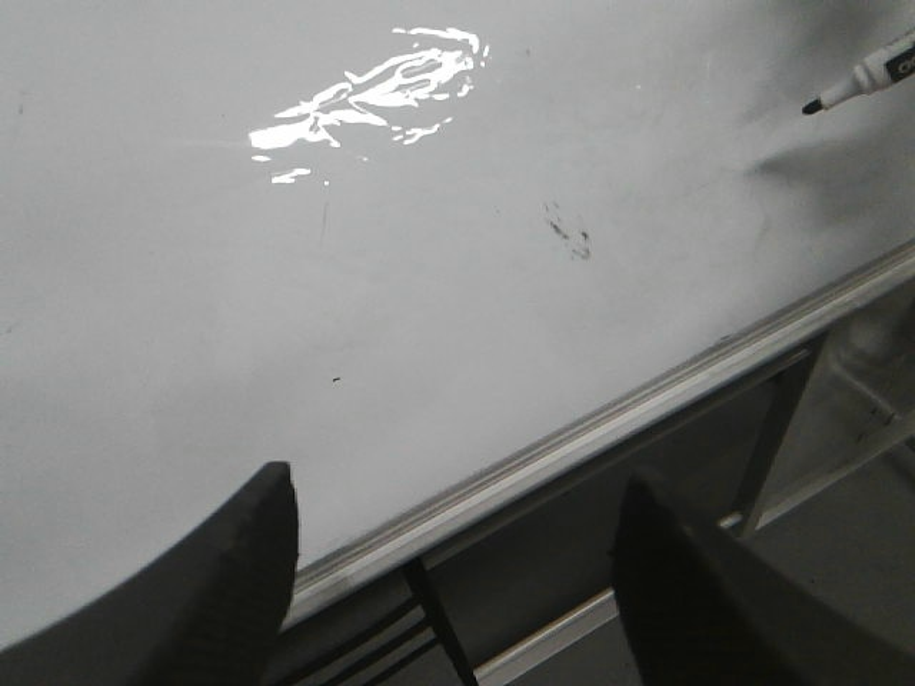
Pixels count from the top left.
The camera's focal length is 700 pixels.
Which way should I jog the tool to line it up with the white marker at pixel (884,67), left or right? right
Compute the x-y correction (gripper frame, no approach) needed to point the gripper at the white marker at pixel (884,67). right 15.3 centimeters; up 6.5 centimeters
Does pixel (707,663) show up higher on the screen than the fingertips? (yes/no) no
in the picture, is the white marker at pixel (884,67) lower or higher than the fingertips higher
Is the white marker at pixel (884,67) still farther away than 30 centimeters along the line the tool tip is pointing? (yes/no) no
